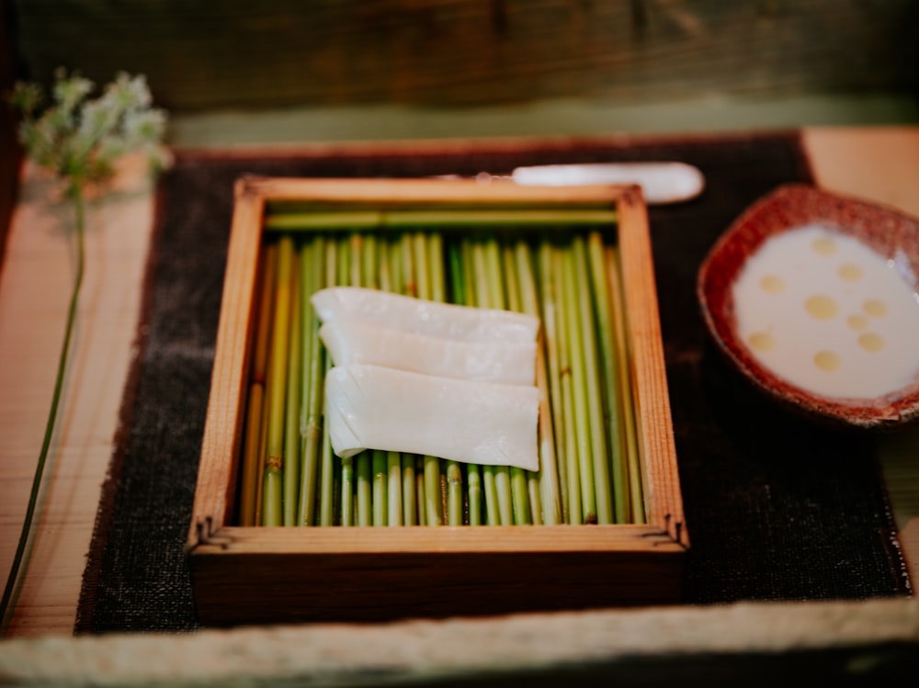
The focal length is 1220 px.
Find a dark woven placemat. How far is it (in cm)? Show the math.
Location: (720, 422)
Edges: (134, 371), (867, 442)
Size in pixels = √((867 − 134)² + (442 − 371)²) = 736 px
Actual size ≈ 28.2 cm
Depth = focal length × actual size / size in pixels = 1220 × 28.2 / 736 = 46.7 cm
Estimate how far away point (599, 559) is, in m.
0.391
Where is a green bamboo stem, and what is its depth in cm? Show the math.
Location: (433, 219)
Edges: (265, 221), (615, 216)
Size in pixels = √((615 − 265)² + (221 − 216)²) = 350 px
Actual size ≈ 13.6 cm
Depth = focal length × actual size / size in pixels = 1220 × 13.6 / 350 = 47.4 cm
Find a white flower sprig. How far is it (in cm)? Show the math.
Location: (89, 125)
Edges: (21, 123), (164, 129)
Size in pixels = √((164 − 21)² + (129 − 123)²) = 143 px
Actual size ≈ 6.2 cm
Depth = focal length × actual size / size in pixels = 1220 × 6.2 / 143 = 52.9 cm
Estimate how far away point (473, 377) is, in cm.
44.0
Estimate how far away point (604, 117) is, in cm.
57.4
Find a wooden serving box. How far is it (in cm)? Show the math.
Location: (430, 552)
Edges: (195, 497), (669, 434)
Size in pixels = √((669 − 195)² + (497 − 434)²) = 478 px
Actual size ≈ 15.7 cm
Depth = focal length × actual size / size in pixels = 1220 × 15.7 / 478 = 40.1 cm
